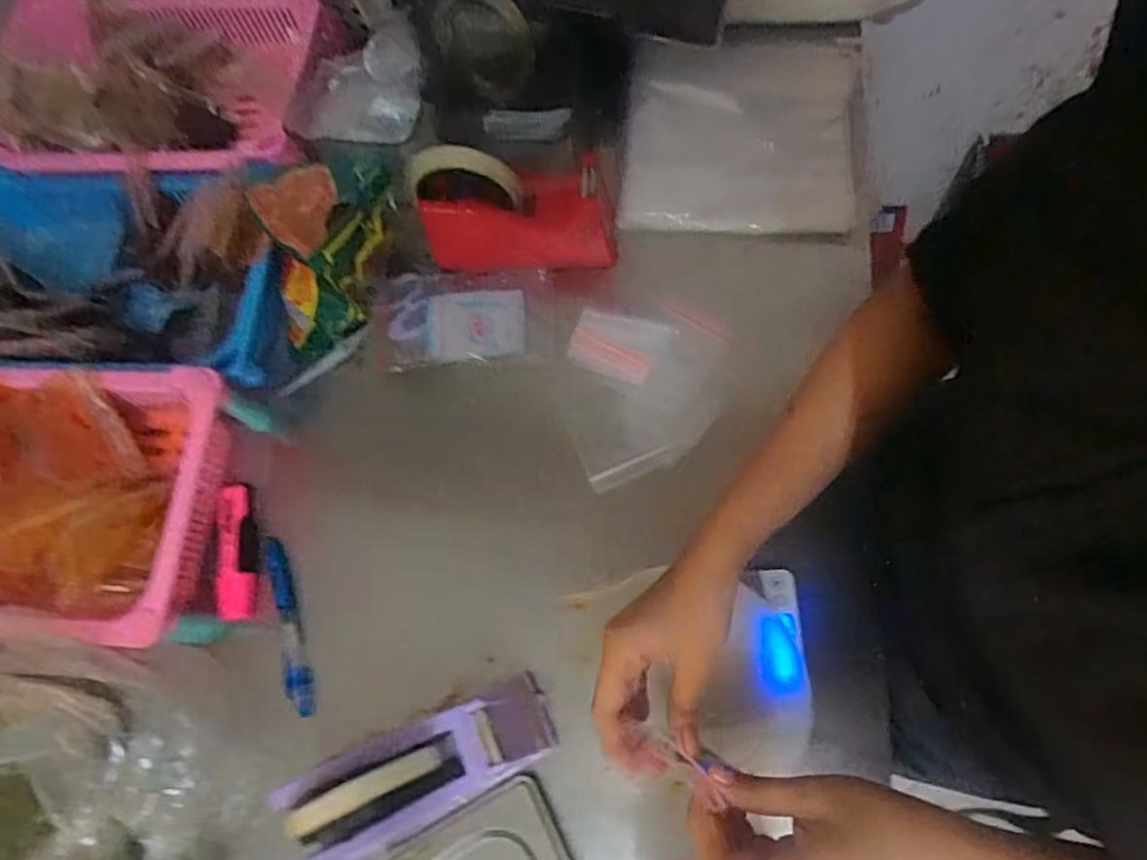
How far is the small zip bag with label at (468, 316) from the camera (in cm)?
54.8
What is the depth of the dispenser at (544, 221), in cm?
52.4
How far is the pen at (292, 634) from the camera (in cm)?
48.1
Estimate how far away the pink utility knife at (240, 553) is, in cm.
49.5
